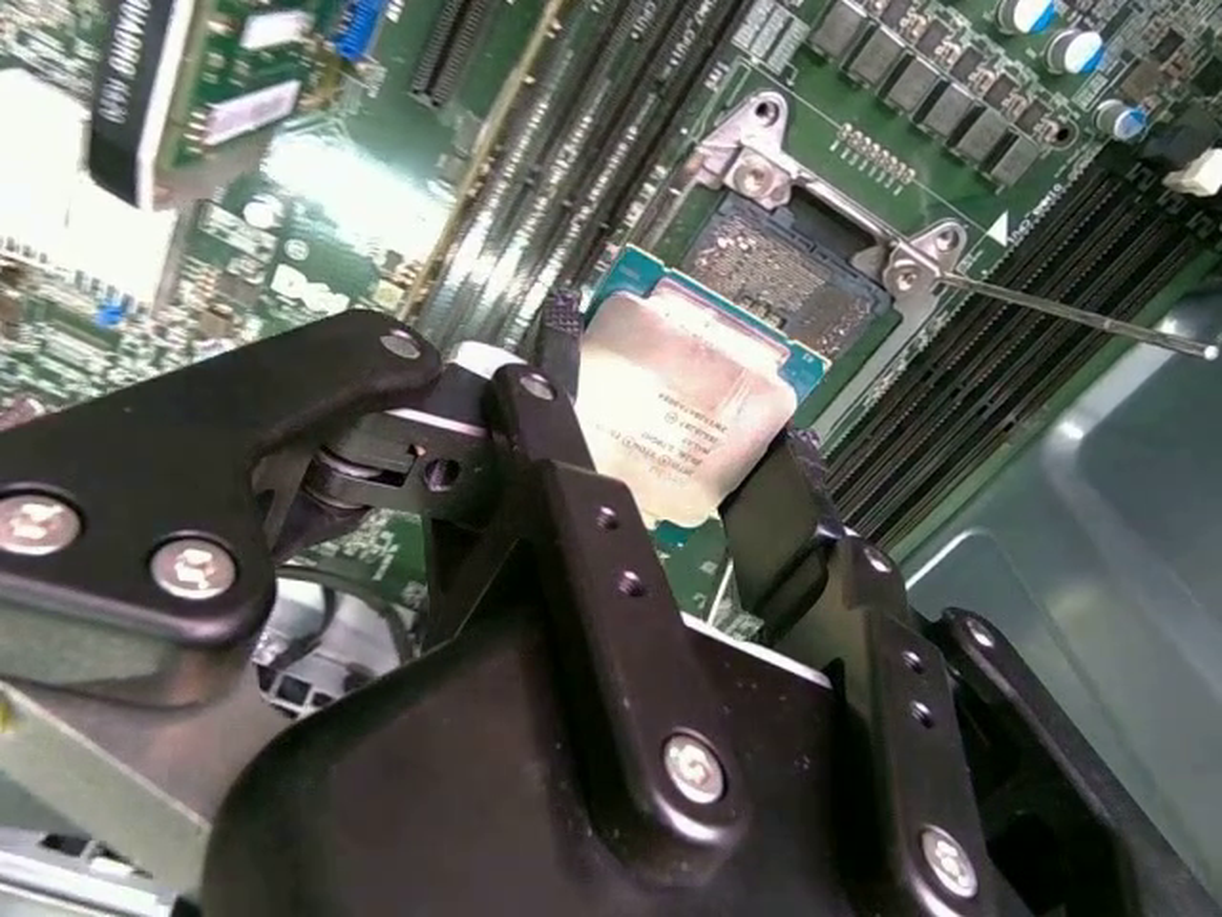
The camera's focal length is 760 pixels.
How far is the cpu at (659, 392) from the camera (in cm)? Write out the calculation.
Real span ~ 4.2 cm
Opposite edges: (580, 342), (761, 456)
Span in the image = sqrt((761 - 580)**2 + (456 - 342)**2) = 214 px
Distance = focal length * real span / span in the image = 760 * 4.2 / 214 = 14.9 cm
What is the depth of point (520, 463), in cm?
9.5
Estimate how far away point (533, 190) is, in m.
0.18
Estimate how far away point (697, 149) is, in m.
0.18
